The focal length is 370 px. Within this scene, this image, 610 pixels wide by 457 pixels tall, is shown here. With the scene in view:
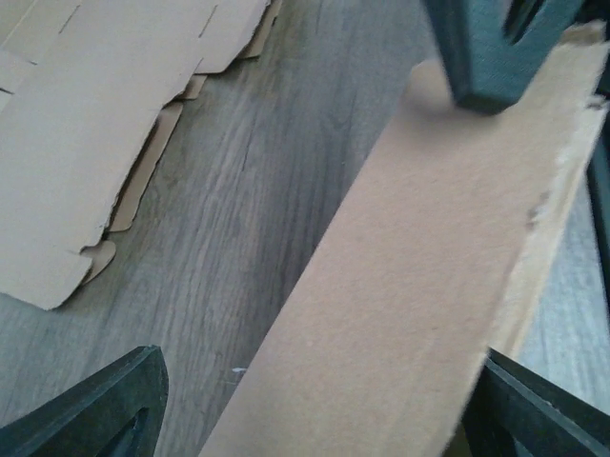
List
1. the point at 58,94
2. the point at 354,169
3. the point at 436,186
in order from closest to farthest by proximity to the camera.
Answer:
the point at 436,186 → the point at 354,169 → the point at 58,94

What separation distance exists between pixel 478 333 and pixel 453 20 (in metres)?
0.08

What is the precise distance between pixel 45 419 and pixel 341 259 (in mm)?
76

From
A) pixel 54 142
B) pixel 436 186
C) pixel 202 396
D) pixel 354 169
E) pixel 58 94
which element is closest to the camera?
pixel 436 186

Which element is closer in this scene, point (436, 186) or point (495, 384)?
point (495, 384)

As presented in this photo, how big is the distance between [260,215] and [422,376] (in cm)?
28.2

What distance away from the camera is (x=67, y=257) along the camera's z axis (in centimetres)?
37.6

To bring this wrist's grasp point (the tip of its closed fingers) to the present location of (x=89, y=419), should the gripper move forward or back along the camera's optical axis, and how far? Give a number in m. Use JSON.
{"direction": "back", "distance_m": 0.033}

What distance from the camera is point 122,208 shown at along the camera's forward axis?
382 millimetres

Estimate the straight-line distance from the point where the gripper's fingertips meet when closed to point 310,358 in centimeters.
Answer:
0.3

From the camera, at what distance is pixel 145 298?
34.3 centimetres

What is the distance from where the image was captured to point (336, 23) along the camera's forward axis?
0.43 meters

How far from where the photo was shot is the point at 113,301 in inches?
13.77

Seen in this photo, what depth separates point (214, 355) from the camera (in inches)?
12.05

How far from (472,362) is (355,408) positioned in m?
0.03

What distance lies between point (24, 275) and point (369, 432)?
1.408ft

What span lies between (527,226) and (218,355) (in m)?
0.27

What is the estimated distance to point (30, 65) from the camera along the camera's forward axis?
1.749ft

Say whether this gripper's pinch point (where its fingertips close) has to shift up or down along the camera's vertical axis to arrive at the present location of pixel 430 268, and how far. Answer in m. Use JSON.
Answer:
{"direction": "up", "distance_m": 0.026}

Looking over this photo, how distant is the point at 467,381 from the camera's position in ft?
0.25

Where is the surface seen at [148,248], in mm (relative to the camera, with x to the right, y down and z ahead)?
(-158, 16, 365)

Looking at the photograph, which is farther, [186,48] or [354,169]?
[186,48]

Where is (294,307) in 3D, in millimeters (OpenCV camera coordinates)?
(-4, 22, 109)

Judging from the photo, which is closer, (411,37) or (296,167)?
(296,167)

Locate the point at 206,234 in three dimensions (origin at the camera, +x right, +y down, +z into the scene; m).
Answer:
(-0.097, 0.003, 0.355)

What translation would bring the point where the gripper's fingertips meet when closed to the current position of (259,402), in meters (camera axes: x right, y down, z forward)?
(-0.014, 0.011, 0.004)

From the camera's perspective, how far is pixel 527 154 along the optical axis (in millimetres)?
97
